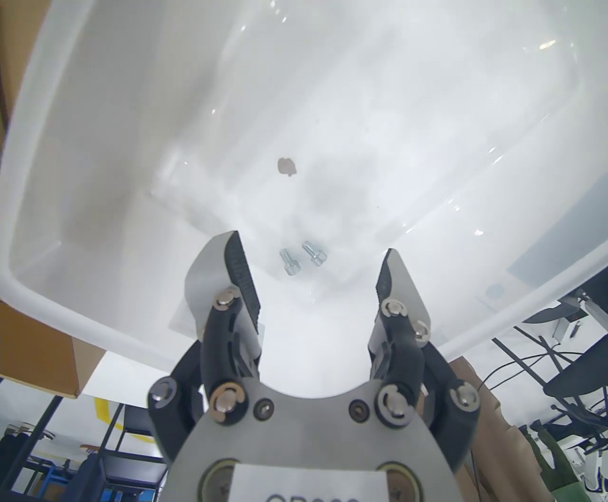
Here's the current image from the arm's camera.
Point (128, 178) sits 14.1 centimetres from the camera.
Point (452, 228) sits 19.3 centimetres from the camera.
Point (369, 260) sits 21.1 centimetres from the camera.
